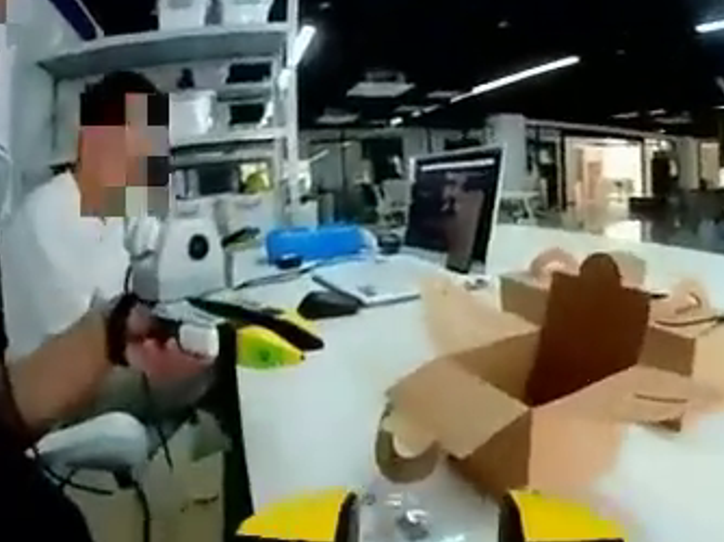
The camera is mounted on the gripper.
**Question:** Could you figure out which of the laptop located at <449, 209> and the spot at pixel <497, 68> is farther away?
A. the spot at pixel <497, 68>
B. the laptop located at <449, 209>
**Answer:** A

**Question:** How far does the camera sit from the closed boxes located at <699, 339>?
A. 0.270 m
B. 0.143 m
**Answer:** A

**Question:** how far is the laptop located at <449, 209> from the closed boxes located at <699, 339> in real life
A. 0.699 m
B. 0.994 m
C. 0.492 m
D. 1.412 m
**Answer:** A

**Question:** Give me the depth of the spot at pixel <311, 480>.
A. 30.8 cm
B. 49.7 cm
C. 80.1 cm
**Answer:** A

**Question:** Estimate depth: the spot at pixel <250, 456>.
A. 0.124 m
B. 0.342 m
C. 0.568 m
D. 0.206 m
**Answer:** B

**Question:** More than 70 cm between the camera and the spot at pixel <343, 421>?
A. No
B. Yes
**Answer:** A

